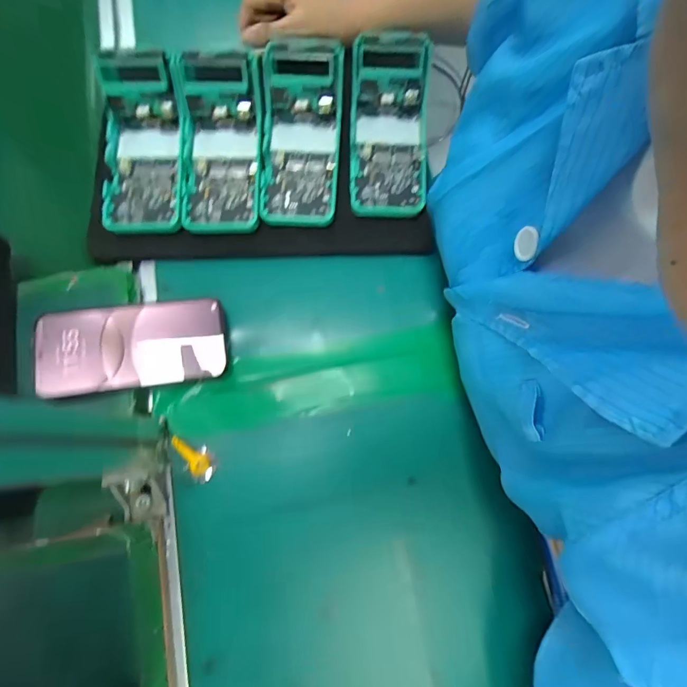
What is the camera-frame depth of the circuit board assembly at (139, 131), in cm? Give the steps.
Opposite edges: (137, 50), (142, 233)
Actual size across the line of sight ≈ 17.8 cm
Size in pixels = √((142 − 137)² + (233 − 50)²) = 183 px
Focal length ≈ 420 px
Depth = focal length × actual size / size in pixels = 420 × 17.8 / 183 = 40.9 cm
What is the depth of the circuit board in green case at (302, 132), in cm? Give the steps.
Opposite edges: (303, 39), (301, 227)
Actual size across the line of sight ≈ 19.0 cm
Size in pixels = √((303 − 301)² + (227 − 39)²) = 188 px
Depth = focal length × actual size / size in pixels = 420 × 19.0 / 188 = 42.4 cm
